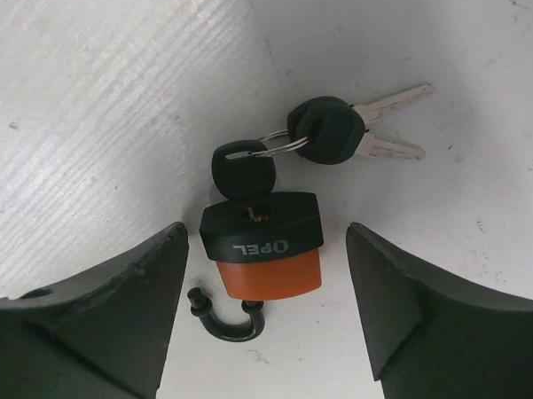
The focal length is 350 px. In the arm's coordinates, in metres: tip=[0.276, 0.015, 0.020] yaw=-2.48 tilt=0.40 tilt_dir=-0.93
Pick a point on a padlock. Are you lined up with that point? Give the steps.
Padlock: at (262, 239)
Spot straight below the gripper: (267, 229)
Error right in the picture ≈ -0.002 m
Error up in the picture ≈ 0.010 m, ignoring height (the point only appears below the landing spot because of the viewpoint)
Picture right, in the arm's axes = (cos(yaw), sin(yaw)) = (cos(-2.48), sin(-2.48)) = (-0.789, -0.614)
Picture up, in the arm's axes = (-sin(yaw), cos(yaw)) = (0.614, -0.789)
Move = error right × picture right + error up × picture up = -0.002 × (-0.789, -0.614) + 0.010 × (0.614, -0.789) = (0.008, -0.007) m
Target = tip + move = (0.276, 0.015) + (0.008, -0.007) = (0.284, 0.008) m
Distance to move = √(0.008² + (-0.007)²) = 0.011 m
Lined up (within 0.02 m)? 0.011 < 0.02, so yes
